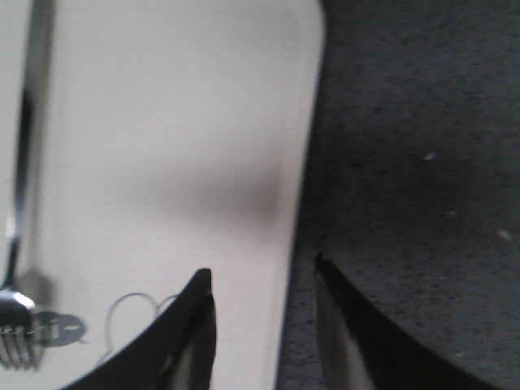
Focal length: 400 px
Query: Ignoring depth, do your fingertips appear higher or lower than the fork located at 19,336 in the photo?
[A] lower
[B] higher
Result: [B] higher
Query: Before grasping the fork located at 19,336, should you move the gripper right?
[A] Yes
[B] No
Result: [B] No
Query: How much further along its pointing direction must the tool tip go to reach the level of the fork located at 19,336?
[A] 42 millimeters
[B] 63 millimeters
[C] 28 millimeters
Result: [B] 63 millimeters
